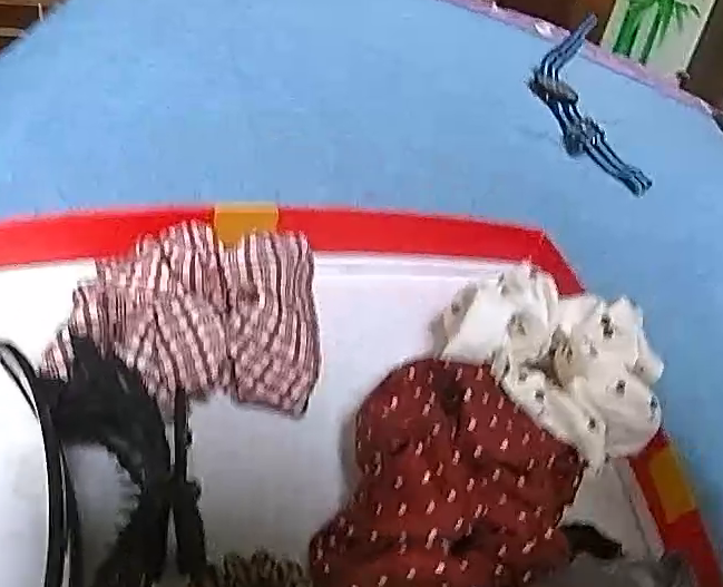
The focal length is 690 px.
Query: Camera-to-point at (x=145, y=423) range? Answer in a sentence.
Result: The point at (x=145, y=423) sits about 16.7 cm away.
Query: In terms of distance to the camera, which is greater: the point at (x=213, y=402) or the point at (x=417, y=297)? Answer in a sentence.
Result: I think the point at (x=417, y=297).
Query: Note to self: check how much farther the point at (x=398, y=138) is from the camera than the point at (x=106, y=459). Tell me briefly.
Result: 21.9 cm farther.
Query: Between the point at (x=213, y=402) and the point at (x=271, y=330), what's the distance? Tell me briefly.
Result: 3.1 cm or so.
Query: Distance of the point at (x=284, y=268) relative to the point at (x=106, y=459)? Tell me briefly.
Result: Roughly 8.7 cm in a straight line.
